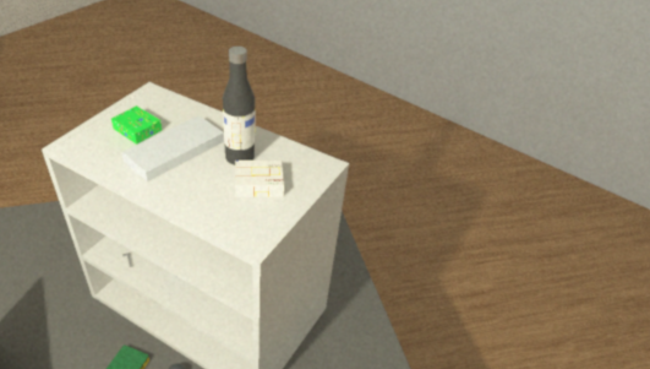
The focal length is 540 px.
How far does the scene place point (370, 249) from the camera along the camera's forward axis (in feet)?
8.362

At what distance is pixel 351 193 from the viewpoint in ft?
9.308

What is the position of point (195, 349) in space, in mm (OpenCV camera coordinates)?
(-313, 401, 1260)

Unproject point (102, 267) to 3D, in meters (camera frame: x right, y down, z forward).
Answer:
(-0.527, 0.197, 1.221)

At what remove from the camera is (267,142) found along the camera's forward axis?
112.0cm

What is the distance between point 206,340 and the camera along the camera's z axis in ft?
4.210

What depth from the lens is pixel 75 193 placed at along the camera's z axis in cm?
114.7

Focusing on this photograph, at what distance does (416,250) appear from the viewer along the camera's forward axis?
8.438ft

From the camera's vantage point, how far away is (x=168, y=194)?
976mm

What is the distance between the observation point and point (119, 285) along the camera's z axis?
137.9 cm

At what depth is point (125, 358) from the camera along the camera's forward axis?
1211 millimetres

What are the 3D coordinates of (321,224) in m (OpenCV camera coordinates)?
(-0.008, 0.082, 1.088)

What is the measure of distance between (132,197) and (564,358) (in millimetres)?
1923
